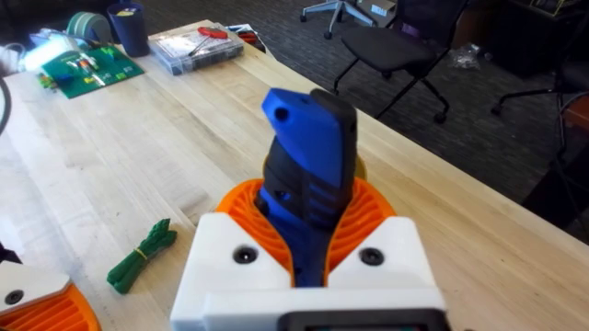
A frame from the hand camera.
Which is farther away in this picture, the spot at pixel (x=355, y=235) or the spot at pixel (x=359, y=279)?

The spot at pixel (x=355, y=235)

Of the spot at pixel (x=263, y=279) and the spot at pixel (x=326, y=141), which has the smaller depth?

The spot at pixel (x=263, y=279)

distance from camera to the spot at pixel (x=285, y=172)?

6.1 inches

